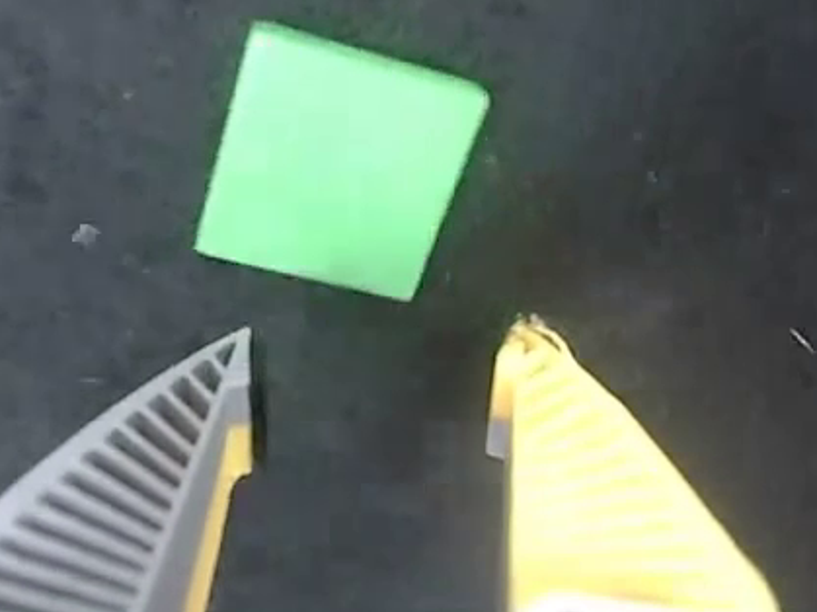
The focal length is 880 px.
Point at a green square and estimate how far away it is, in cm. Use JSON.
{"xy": [344, 162], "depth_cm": 13.0}
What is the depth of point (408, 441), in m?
0.161
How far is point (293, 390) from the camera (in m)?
0.156
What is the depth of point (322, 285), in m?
0.148
